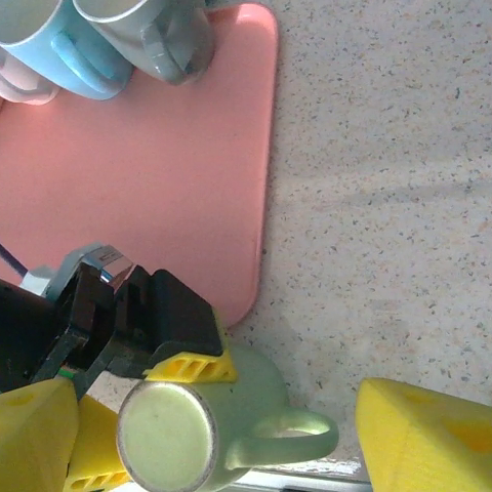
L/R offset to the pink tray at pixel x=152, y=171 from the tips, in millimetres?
53 mm left

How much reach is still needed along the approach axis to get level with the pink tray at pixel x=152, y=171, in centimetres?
roughly 27.6 cm

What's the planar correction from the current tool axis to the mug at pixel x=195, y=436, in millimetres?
9 mm left and 94 mm down

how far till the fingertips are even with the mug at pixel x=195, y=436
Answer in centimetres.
roughly 6.5 cm

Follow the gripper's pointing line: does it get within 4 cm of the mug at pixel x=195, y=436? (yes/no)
no

